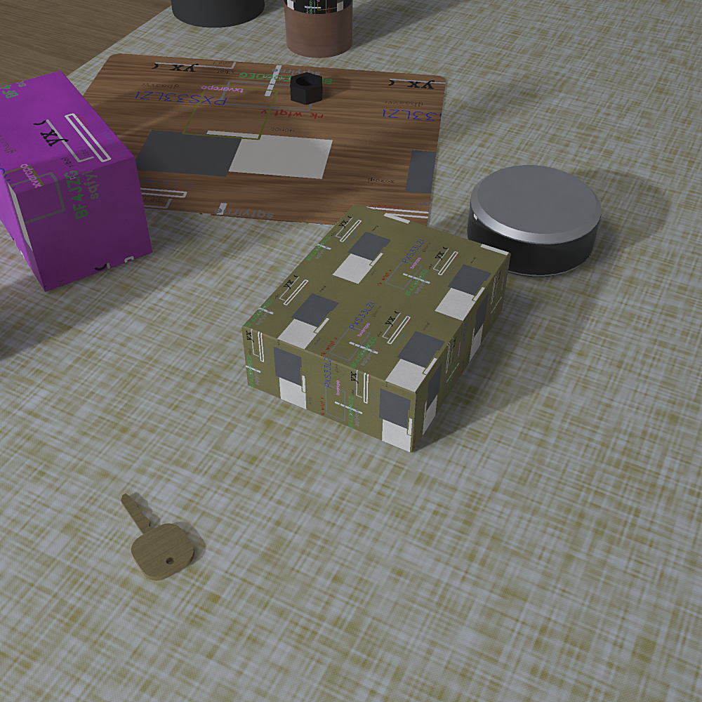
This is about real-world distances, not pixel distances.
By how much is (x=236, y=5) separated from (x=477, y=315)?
18.54 inches

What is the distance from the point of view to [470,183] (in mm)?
681

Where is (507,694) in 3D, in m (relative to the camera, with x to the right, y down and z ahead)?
(0.068, 0.149, 0.405)

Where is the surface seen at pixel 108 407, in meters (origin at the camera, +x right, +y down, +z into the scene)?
(-0.136, 0.032, 0.523)

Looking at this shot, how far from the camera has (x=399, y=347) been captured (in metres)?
0.491

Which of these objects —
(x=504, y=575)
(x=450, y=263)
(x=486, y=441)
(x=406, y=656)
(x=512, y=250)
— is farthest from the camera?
(x=512, y=250)

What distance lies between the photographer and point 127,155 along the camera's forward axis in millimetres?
566

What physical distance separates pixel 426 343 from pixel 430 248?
8.1 cm

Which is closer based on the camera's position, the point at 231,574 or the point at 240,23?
the point at 231,574

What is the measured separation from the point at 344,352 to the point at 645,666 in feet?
0.681

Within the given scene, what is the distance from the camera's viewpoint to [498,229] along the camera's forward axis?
1.931 ft

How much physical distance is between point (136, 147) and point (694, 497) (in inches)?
18.63

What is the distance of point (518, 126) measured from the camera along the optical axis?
0.737m

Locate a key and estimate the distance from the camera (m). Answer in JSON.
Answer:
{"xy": [158, 545], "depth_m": 0.455}

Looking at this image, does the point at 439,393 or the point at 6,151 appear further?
the point at 6,151

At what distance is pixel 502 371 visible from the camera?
1.785 feet

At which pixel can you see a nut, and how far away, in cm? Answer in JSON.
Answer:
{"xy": [306, 88], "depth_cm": 74.9}

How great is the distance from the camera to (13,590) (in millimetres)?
441

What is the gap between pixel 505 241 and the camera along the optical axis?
0.589 metres
